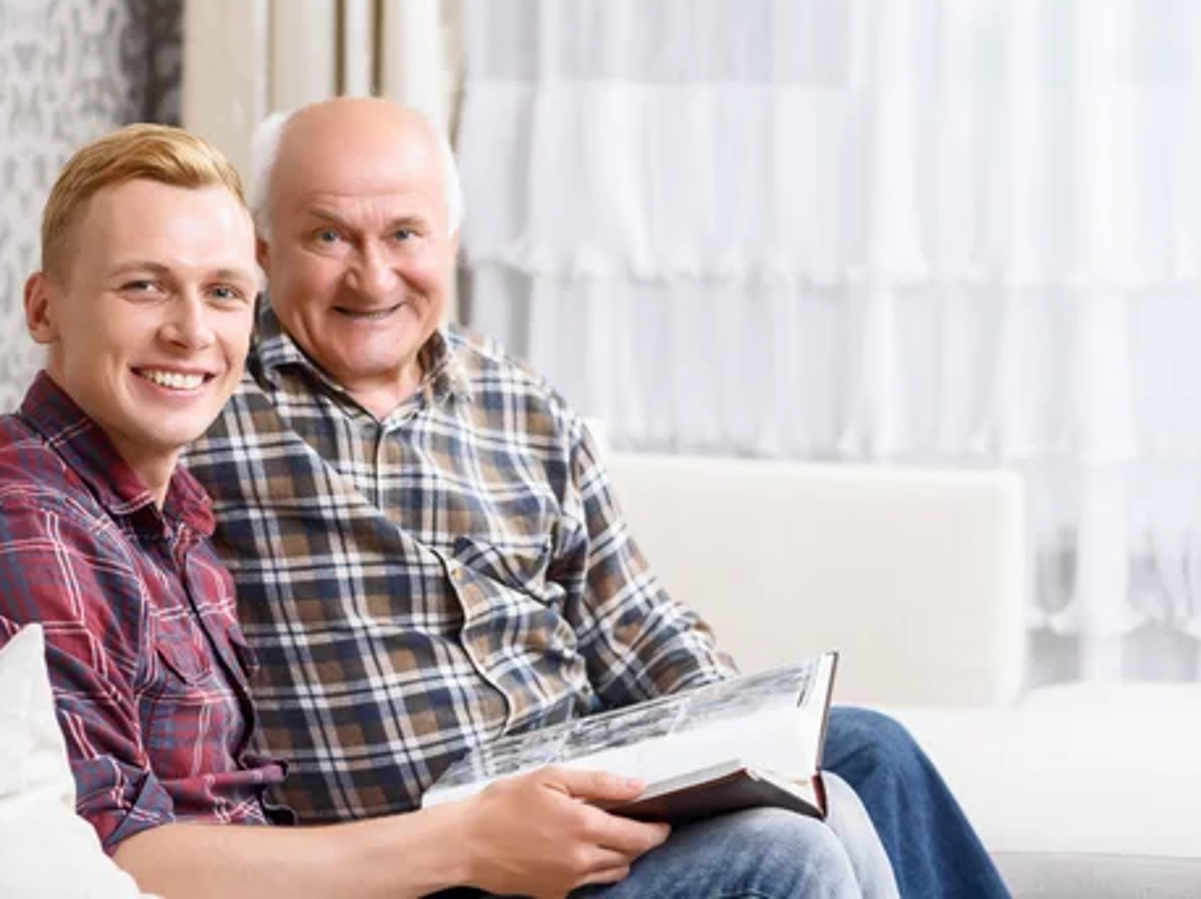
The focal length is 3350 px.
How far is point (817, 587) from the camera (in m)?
3.158
